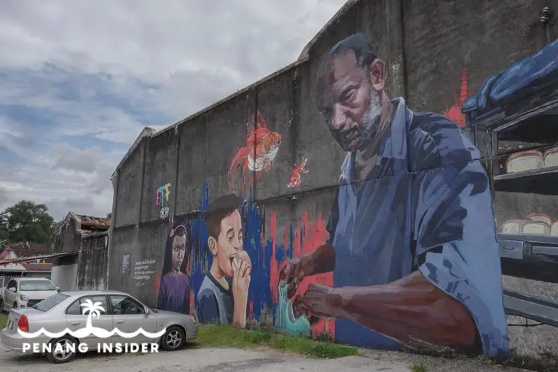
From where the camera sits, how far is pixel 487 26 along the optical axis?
8328 millimetres

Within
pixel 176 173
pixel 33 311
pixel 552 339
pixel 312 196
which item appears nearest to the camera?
pixel 552 339

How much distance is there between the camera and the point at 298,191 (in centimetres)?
1170

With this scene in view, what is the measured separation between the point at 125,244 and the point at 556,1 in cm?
1711

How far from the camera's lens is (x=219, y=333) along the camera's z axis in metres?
12.1

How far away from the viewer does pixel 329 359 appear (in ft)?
28.4

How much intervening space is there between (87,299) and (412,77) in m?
8.12

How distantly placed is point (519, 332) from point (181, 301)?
11097mm

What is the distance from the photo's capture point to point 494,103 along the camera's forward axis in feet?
26.2

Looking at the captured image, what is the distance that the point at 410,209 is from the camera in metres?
9.01

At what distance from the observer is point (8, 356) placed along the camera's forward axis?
30.0ft

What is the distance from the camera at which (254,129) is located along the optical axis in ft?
44.7

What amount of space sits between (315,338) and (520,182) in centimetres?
568

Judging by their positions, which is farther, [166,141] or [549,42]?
[166,141]

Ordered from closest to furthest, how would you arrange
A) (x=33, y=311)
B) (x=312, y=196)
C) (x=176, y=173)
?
(x=33, y=311)
(x=312, y=196)
(x=176, y=173)

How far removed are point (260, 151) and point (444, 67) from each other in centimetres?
594

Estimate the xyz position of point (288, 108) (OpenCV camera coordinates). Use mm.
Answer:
(263, -2160, 12469)

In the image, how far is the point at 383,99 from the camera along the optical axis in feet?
32.4

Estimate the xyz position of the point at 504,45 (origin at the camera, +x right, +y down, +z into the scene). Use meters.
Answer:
(4.05, -2.52, 8.03)

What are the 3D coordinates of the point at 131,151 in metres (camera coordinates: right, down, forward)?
(-6.57, -1.55, 19.91)

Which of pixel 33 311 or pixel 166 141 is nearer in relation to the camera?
pixel 33 311

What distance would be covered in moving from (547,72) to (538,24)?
950 mm

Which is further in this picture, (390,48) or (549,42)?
(390,48)
